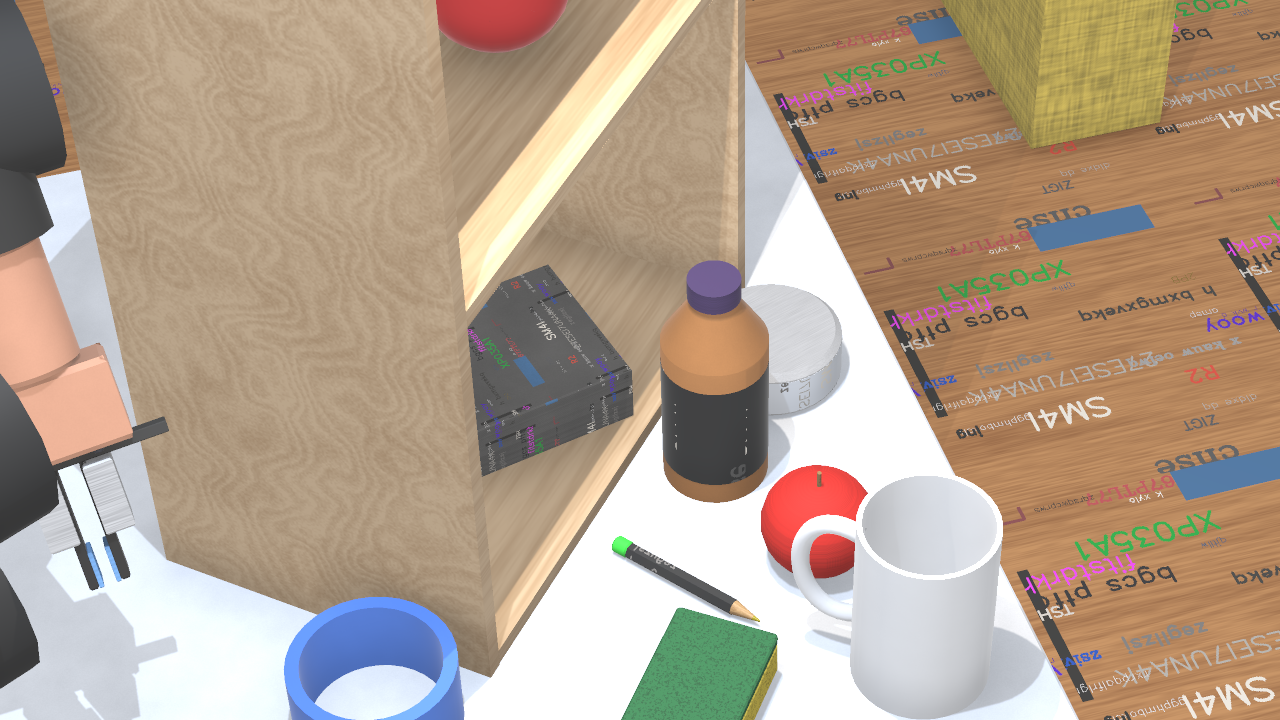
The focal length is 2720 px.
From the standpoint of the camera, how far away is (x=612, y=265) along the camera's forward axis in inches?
66.88

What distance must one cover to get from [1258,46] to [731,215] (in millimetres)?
1433

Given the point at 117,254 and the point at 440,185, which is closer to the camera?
the point at 440,185

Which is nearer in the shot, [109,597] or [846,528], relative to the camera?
[846,528]

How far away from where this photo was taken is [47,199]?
1.774 m

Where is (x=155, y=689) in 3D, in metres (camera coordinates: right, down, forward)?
(-0.263, 0.179, 1.478)

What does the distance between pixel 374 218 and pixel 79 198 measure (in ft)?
1.840

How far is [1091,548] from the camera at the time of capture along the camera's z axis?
2409mm

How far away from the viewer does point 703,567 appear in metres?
1.531

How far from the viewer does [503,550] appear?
1.530 metres

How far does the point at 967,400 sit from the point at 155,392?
1239 mm

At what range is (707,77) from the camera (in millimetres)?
1576

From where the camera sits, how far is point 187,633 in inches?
59.30

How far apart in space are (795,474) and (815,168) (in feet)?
4.311

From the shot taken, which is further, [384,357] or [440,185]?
[384,357]

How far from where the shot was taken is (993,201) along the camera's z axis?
9.010 feet

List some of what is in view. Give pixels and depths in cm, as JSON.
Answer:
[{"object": "bottle", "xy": [714, 389], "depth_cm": 150.2}, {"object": "pencil", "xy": [681, 578], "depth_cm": 151.4}]

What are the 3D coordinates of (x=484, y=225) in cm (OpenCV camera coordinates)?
(-7.7, -6.7, 134.7)
